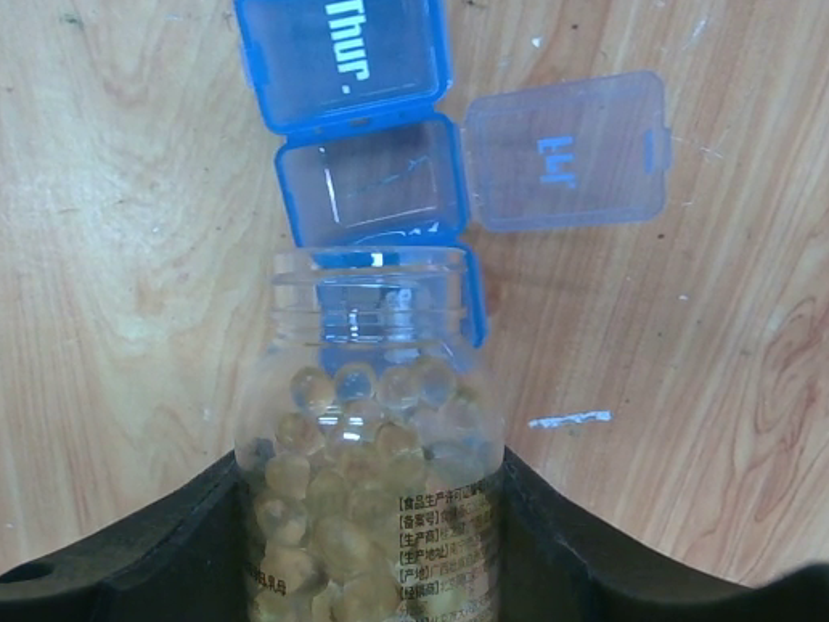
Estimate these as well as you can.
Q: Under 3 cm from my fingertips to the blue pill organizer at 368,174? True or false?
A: False
